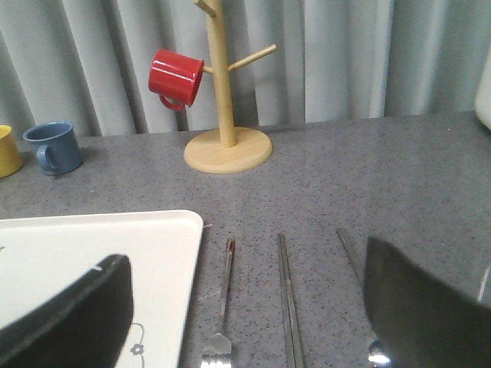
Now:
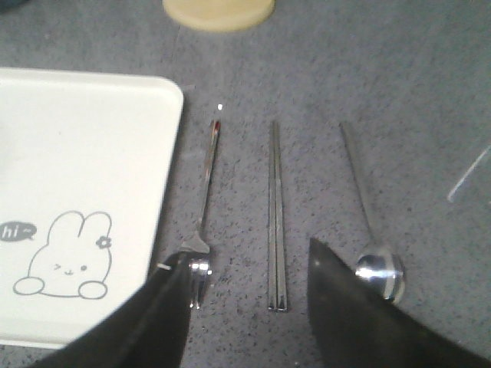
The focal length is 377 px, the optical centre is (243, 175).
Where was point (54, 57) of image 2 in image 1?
[98, 205]
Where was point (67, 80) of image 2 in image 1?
[108, 221]
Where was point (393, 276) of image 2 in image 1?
hidden
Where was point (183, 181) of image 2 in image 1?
[205, 290]
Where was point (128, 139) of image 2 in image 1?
[158, 261]
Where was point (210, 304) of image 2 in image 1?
out of view
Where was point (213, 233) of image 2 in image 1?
[234, 333]
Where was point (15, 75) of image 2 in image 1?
[67, 221]
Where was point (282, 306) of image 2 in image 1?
out of view
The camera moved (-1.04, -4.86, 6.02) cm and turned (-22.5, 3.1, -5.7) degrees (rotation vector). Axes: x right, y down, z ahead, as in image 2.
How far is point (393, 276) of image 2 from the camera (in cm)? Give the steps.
Match in image 1: hidden, so can't triangulate
Estimated depth ≈ 29.0 cm
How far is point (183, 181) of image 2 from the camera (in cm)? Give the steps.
Match in image 1: (205, 290)
Lens distortion: small
Without the rotation = (205, 290) rotated by (22.5, -3.1, 5.7) degrees = (182, 134)
Parallax in y = 134 − 181 = -47 px
Pixels from centre = 134 − 175 = -41 px
Depth = (focal length × move down − pixels from centre × move ahead) / parallax = (377 × (-4.86) − (-41) × 6.02) / (-47) = (-1832.22 − (-246.82)) / (-47) = -1585.4 / (-47) = 33.7 cm
